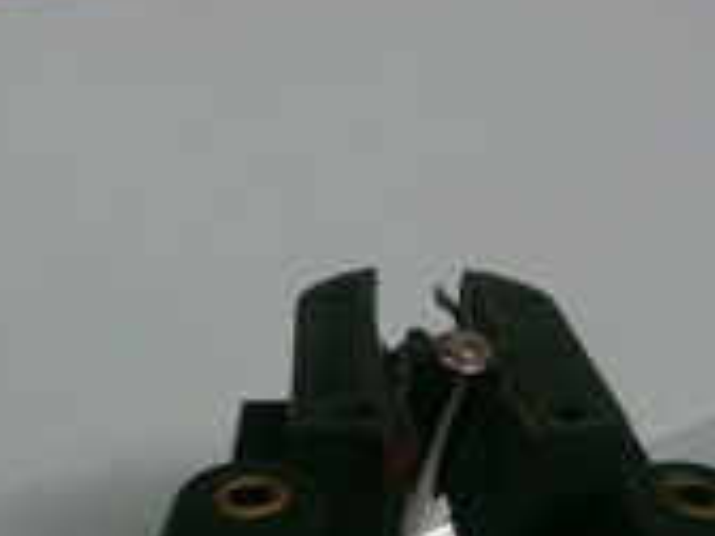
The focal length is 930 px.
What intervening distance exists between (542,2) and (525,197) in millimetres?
118

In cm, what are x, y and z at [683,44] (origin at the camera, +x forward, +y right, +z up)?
(31.9, 11.0, 7.5)

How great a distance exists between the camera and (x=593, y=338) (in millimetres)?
196

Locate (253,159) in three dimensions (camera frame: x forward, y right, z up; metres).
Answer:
(0.219, -0.025, 0.025)

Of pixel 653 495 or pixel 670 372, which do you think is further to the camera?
pixel 670 372

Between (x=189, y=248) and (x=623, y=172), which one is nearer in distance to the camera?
(x=189, y=248)

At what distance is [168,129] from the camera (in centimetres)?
22.1

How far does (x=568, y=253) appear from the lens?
0.710 ft

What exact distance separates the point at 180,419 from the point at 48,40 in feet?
0.42

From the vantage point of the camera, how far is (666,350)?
0.649 ft

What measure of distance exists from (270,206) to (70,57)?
2.85 inches

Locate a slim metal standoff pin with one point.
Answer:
(466, 350)

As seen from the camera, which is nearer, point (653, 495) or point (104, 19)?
point (653, 495)

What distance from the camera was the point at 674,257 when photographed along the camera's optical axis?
22.4 centimetres

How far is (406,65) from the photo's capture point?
0.879ft

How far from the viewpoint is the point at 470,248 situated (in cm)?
21.1

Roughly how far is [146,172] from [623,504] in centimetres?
15.6

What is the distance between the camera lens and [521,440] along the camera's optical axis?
7.7 cm
